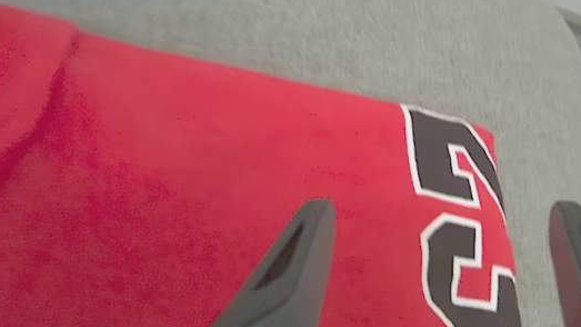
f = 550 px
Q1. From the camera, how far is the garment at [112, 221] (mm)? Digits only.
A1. 173

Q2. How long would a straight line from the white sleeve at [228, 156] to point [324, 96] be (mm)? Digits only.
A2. Not in the image

